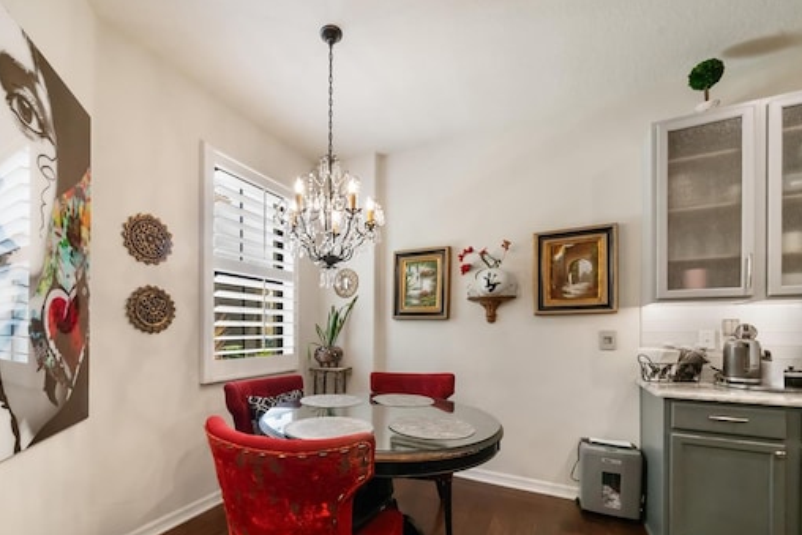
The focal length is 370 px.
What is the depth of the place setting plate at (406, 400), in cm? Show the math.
Edge pixels: (371, 400), (434, 400)
True span ≈ 35.6 cm
Apparent span = 434 − 371 = 63 px
Distance = focal length × true span / apparent span = 370 × 35.6 / 63 = 209.1 cm
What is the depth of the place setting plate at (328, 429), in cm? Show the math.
Edge pixels: (285, 430), (371, 424)
True span ≈ 36.3 cm
Apparent span = √((371 − 285)² + (430 − 424)²) = 86 px
Distance = focal length × true span / apparent span = 370 × 36.3 / 86 = 156.2 cm
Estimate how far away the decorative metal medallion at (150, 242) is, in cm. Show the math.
Edge pixels: (146, 213), (146, 265)
True span ≈ 29.7 cm
Apparent span = 265 − 213 = 52 px
Distance = focal length × true span / apparent span = 370 × 29.7 / 52 = 211.3 cm
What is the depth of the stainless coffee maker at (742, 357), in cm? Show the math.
Edge pixels: (742, 323), (742, 383)
True span ≈ 33.1 cm
Apparent span = 383 − 323 = 60 px
Distance = focal length × true span / apparent span = 370 × 33.1 / 60 = 204.1 cm
